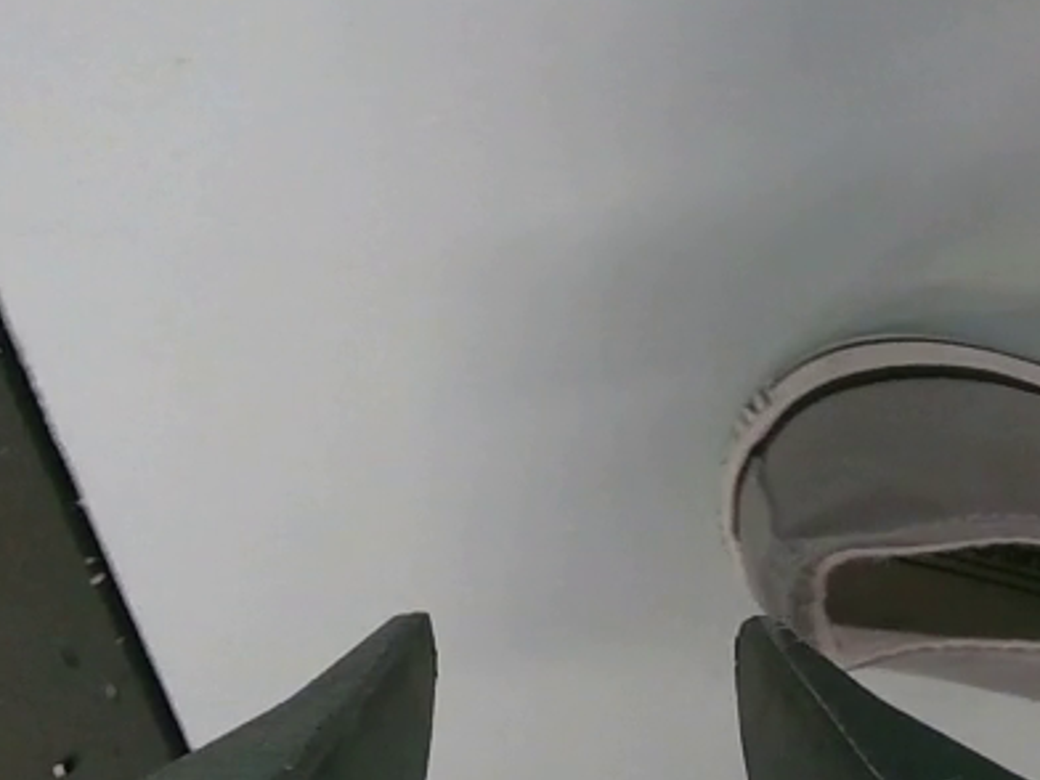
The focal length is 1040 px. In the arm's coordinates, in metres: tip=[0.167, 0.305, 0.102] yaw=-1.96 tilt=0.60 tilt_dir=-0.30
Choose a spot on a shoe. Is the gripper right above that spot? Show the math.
Shoe: pixel (953, 510)
Going straight down, the gripper lands at: (611, 486)
Offset right in the picture ≈ 0.056 m
Offset up in the picture ≈ 0.014 m, ignoring height (the point only appears below the landing spot because of the viewpoint)
Picture right, in the arm's axes = (cos(yaw), sin(yaw)) = (cos(-1.96), sin(-1.96)) = (-0.379, -0.925)
Picture up, in the arm's axes = (-sin(yaw), cos(yaw)) = (0.925, -0.379)
Move = offset right × picture right + offset up × picture up = 0.056 × (-0.379, -0.925) + 0.014 × (0.925, -0.379) = (-0.008, -0.057) m
Target = tip + move = (0.167, 0.305) + (-0.008, -0.057) = (0.159, 0.248) m
Length of the move = √((-0.008)² + (-0.057)²) = 0.058 m
Lined up (within 0.02 m)? 0.058 ≥ 0.02, so no
